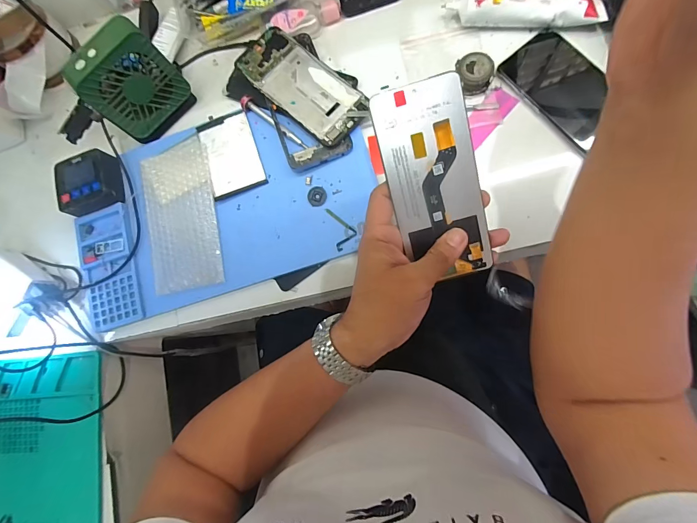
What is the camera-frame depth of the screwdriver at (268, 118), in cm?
41.8
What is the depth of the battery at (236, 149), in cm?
42.3
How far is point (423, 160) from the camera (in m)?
0.287
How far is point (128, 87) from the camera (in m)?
0.383
